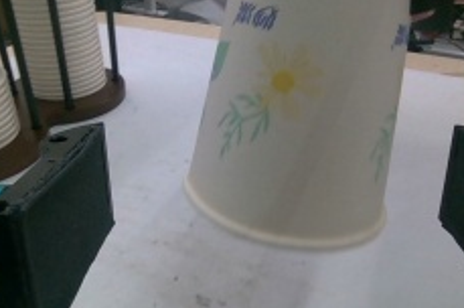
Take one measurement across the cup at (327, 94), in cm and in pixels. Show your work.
Physical size ≈ 5.3 cm
Edges: (212, 80), (395, 103)
Apparent size = √((395 - 212)² + (103 - 80)²) = 184 px
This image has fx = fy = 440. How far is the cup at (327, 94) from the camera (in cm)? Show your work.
Depth = focal length · physical size / apparent size = 440 · 5.3 / 184 = 12.7 cm
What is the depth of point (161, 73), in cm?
47.6
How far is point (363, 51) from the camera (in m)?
0.113
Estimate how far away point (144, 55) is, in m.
0.521
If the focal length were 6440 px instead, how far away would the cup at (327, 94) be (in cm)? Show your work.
Depth = focal length · physical size / apparent size = 6440 · 5.3 / 184 = 185.5 cm
